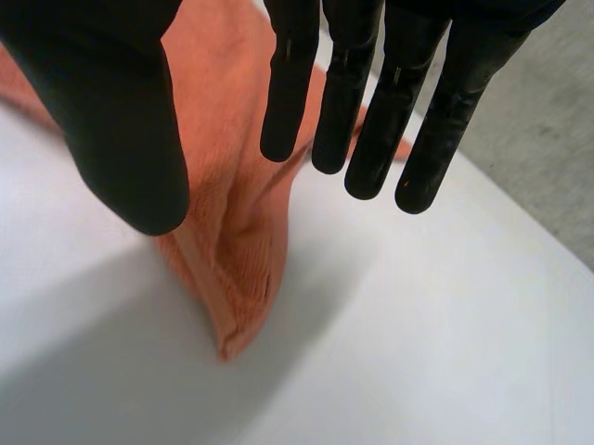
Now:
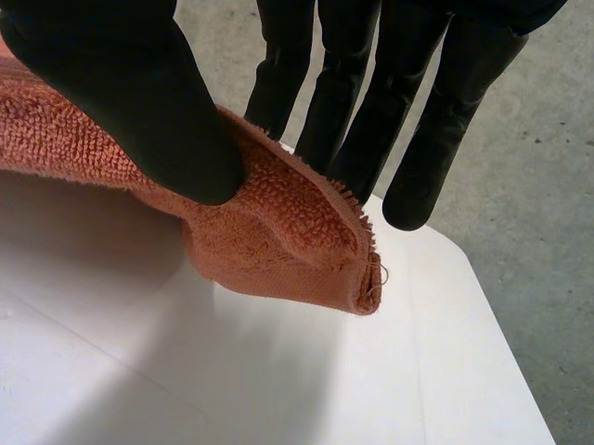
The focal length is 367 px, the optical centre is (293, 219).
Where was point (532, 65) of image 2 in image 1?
out of view
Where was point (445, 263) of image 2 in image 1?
[586, 298]
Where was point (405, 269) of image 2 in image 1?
[544, 292]
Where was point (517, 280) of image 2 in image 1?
out of view
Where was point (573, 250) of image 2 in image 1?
out of view
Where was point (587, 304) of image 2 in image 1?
out of view
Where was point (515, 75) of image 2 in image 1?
out of view
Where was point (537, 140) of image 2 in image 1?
out of view
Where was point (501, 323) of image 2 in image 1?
out of view
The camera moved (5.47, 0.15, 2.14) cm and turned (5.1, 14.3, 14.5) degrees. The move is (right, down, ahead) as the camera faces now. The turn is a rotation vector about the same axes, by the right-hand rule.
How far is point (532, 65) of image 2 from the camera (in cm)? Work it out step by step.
Same point in image 1: out of view, so can't triangulate
Depth by eye ≈ 54.5 cm
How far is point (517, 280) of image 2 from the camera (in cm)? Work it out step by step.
Same point in image 1: out of view, so can't triangulate
Depth by eye ≈ 65.8 cm
